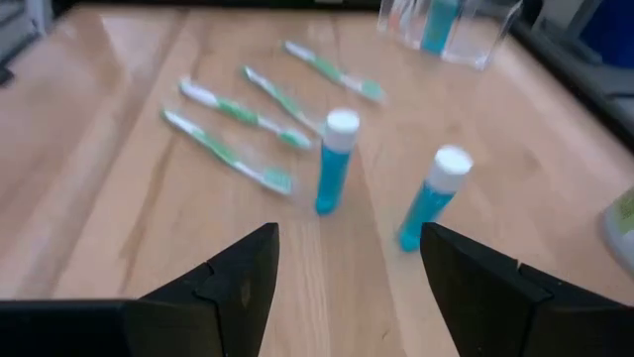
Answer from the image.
To tap the blue tube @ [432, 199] on the edge farthest from the gripper, which edge should the gripper aim for, left or right as seen by the camera?
A) left B) right
-> B
Which border of the frame, right or left, lies nearest the blue tube?
A) left B) right
-> B
